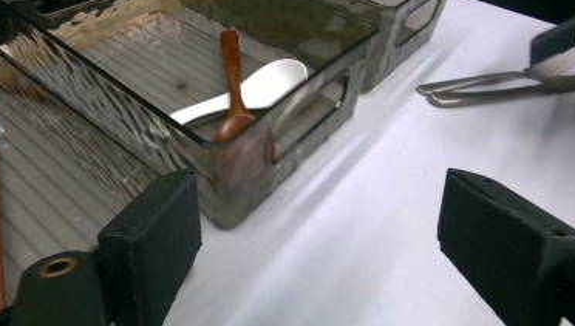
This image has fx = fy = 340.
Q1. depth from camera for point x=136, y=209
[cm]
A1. approximately 7.4 cm

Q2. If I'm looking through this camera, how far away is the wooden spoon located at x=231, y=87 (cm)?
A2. approximately 26.5 cm

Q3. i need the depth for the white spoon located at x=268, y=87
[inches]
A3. approximately 10.7 in

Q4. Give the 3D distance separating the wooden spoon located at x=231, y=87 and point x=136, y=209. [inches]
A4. approximately 8.0 in

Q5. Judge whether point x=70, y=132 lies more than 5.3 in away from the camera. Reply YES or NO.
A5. YES

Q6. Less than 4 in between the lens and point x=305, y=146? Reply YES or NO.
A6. NO

